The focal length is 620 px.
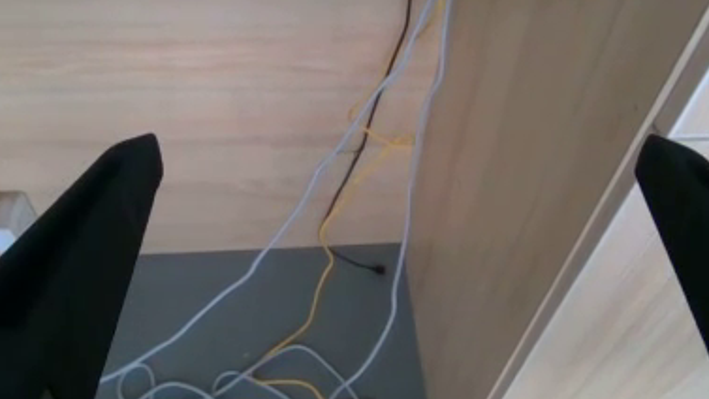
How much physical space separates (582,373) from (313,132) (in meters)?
0.552

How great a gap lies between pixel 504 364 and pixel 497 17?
0.378 meters

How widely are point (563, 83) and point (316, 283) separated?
763 mm

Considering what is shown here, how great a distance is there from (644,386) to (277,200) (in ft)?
2.189

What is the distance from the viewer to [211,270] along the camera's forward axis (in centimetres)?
121.4

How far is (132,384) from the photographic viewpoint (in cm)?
108.5

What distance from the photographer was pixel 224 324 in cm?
114.8

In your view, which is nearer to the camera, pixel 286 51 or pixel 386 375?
pixel 286 51

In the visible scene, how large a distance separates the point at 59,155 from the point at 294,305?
18.89 inches

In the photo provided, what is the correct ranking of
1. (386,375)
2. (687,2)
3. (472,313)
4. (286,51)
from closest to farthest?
(687,2), (472,313), (286,51), (386,375)

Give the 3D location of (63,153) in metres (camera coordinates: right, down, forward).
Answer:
(-0.470, -0.075, 1.020)

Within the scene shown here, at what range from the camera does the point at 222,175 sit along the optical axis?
108.2cm

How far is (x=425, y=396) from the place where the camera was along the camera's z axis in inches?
42.94

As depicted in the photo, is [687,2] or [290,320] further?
[290,320]

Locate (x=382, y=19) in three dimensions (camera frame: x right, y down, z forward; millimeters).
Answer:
(40, -247, 860)

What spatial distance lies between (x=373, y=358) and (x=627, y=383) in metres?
0.513

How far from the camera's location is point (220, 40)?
87.3 cm

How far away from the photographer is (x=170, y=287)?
1.191 metres

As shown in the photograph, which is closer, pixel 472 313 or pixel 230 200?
pixel 472 313

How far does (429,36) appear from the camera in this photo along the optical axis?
34.16 inches

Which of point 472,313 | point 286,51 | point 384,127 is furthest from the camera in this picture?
point 384,127

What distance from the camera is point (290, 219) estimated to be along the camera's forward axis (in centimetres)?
117.6

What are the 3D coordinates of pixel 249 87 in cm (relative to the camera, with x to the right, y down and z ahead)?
(-15.6, -16.7, 93.8)
